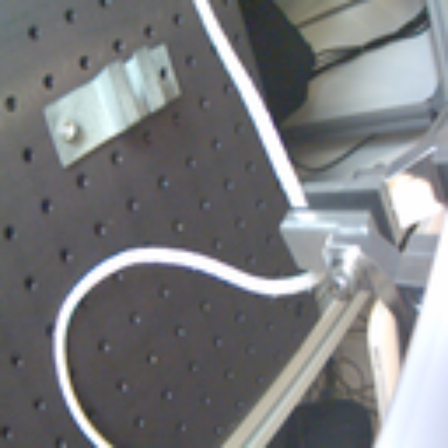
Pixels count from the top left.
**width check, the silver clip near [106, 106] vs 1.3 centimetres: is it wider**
yes

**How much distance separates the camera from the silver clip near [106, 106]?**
8.5 inches

